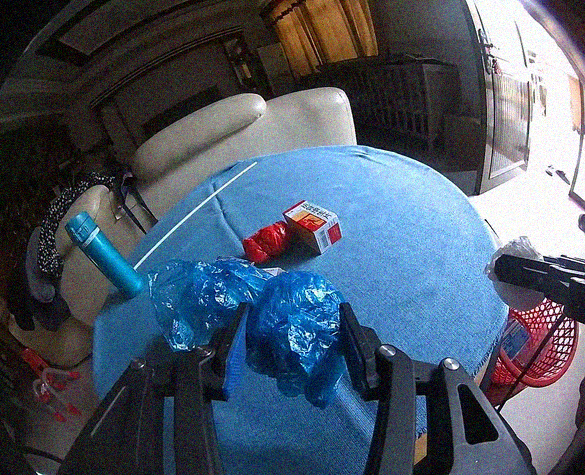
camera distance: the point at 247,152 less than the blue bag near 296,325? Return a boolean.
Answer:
False
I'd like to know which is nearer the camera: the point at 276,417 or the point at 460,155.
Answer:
point at 276,417
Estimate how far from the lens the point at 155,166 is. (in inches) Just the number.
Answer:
24
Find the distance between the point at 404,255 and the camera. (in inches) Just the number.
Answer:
11
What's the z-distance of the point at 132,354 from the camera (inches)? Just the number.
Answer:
11
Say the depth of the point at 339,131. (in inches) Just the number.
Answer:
32
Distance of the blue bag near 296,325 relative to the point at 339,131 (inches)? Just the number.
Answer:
35
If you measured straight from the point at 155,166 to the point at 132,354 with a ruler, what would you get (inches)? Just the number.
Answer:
23
